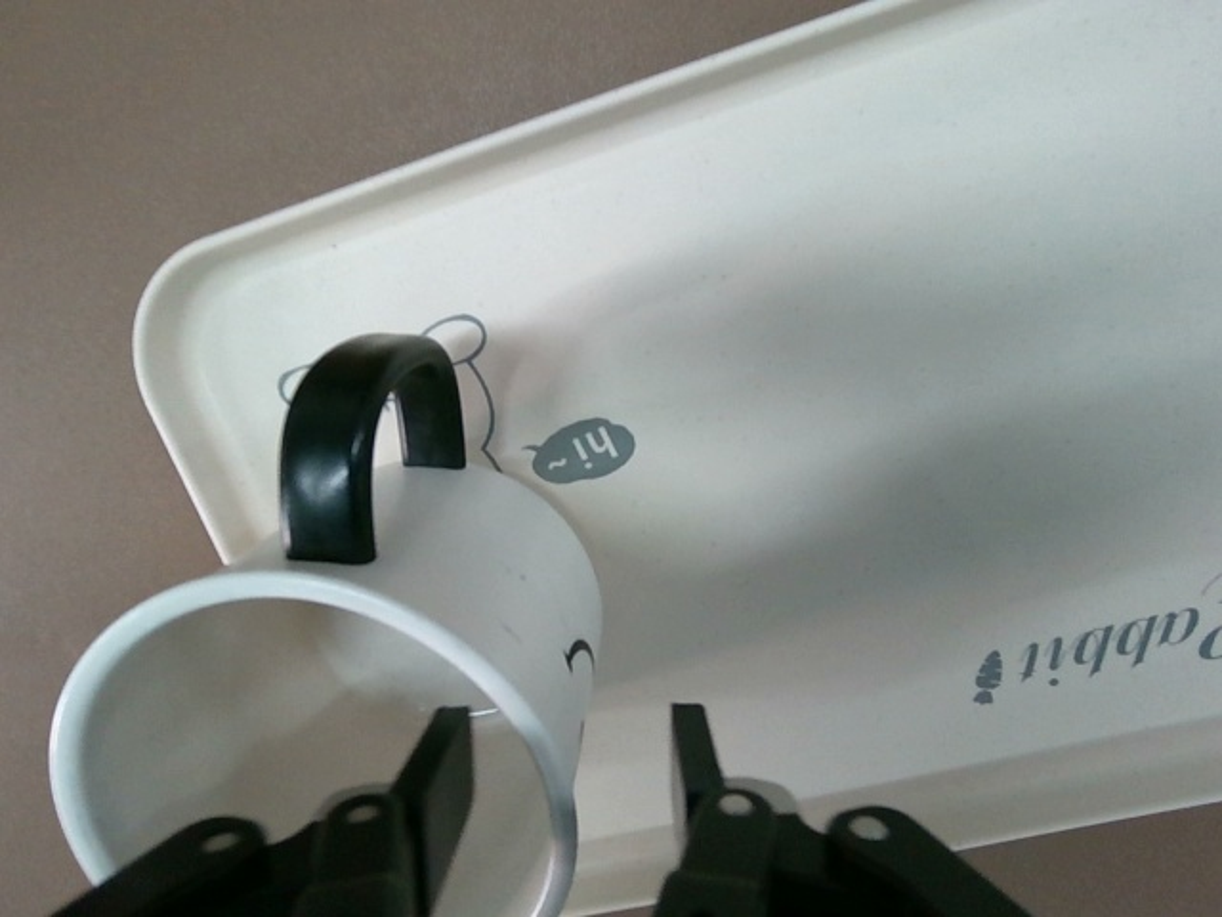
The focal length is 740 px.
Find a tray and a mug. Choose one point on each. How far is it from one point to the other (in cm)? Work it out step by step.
Tray: at (833, 314), depth ≈ 18.2 cm
Mug: at (277, 682), depth ≈ 18.5 cm
Offset in the image plane ≈ 16.6 cm
Depth offset = 18.5 - 18.2 = 0.3 cm
Straight-line distance = √(offset in the image plane² + depth offset²) = √(16.6² + 0.3²) = 16.6 cm
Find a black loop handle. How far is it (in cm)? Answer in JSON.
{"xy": [340, 396], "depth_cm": 12.8}
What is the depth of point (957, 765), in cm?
21.7
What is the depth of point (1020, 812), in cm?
21.8
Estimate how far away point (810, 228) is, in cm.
17.7
